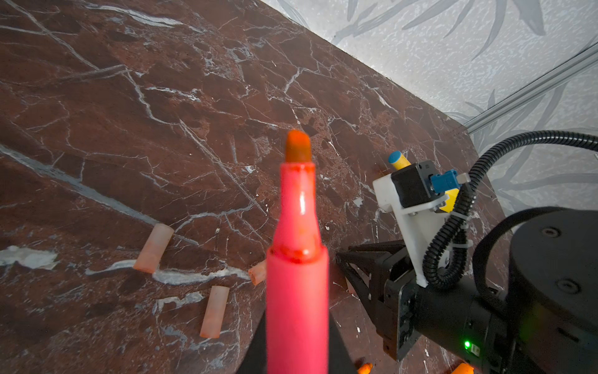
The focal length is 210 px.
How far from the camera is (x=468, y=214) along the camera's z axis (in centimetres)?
15.4

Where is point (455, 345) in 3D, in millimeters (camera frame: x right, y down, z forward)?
(116, 109, 154)

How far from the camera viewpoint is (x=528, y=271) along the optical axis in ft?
0.319

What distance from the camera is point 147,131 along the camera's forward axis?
0.218m

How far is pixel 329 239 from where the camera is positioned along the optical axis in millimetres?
276

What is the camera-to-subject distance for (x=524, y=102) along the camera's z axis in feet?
2.157

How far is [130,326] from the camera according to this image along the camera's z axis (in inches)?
6.22

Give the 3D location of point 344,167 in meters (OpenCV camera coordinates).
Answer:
(0.076, -0.028, 0.344)

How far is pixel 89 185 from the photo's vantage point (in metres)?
0.178

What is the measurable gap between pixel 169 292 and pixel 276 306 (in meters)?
0.176

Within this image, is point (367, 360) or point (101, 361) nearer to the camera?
point (101, 361)

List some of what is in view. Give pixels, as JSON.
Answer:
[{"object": "red-pink marker pen", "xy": [296, 275]}]

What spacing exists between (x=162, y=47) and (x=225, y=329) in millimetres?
312

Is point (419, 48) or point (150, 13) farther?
point (419, 48)

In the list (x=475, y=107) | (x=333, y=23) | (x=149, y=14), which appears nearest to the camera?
(x=149, y=14)

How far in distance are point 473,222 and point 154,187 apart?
62.0 cm

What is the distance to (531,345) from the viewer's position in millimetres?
107

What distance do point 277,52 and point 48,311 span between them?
405mm
